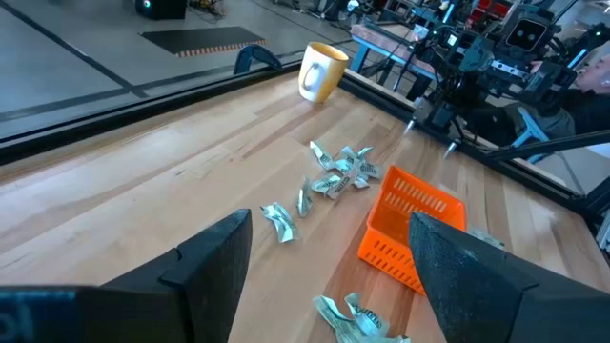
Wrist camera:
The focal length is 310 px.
If the next step is grabbing the stray packet @ [276, 213], which way, right or left in the camera image, should the gripper head? Left.
To make the centring error on the orange tray @ [407, 195] worse, should the camera be rotated right or left? Left.
